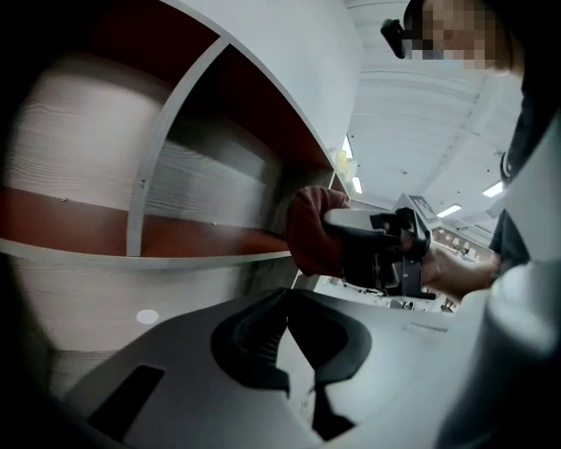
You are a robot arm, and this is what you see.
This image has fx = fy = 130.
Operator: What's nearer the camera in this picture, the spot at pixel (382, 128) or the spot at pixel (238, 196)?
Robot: the spot at pixel (238, 196)
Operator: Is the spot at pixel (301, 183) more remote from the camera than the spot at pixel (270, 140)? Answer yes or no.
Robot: yes
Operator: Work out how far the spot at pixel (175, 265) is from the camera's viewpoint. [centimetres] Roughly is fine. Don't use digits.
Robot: ten centimetres
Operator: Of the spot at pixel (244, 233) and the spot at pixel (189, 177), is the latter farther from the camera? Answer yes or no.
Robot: no
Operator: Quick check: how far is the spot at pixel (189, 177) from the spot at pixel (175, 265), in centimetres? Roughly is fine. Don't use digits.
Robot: sixteen centimetres
